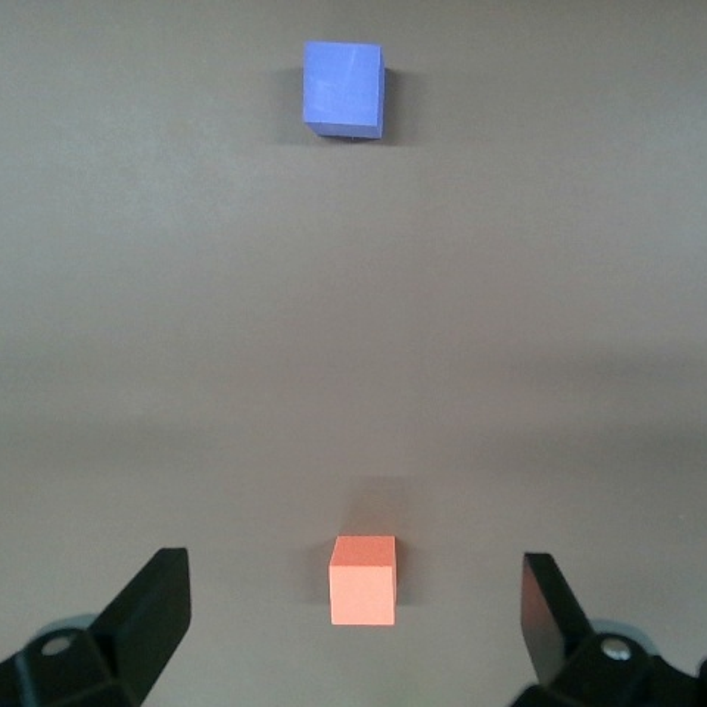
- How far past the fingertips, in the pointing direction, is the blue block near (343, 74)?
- about 31.1 cm
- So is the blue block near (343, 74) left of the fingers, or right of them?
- left
